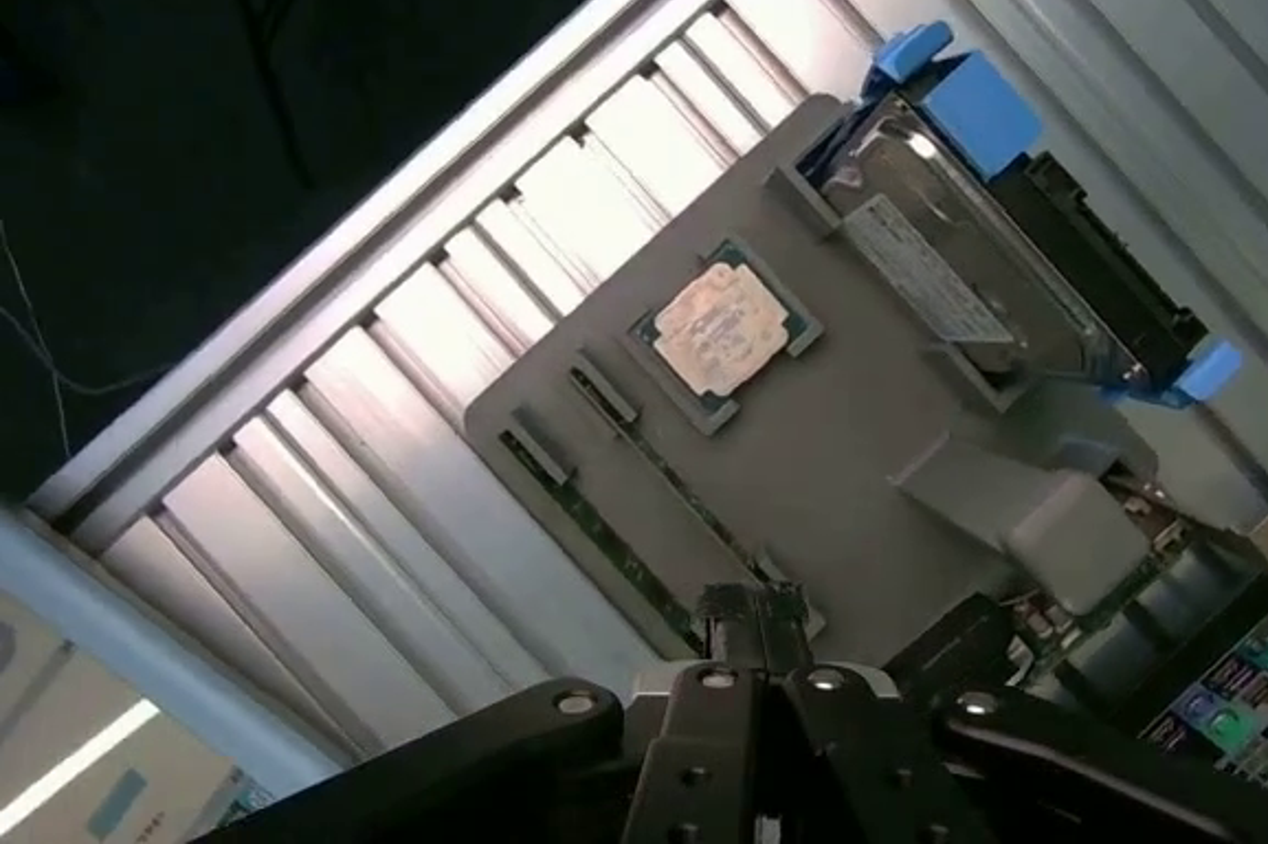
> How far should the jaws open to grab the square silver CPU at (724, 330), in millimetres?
49 millimetres
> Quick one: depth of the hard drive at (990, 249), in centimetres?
22.9 centimetres
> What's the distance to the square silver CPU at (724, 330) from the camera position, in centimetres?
34.5 centimetres
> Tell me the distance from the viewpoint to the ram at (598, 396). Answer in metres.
0.337 metres
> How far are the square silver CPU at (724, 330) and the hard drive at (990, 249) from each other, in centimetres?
13.6 centimetres
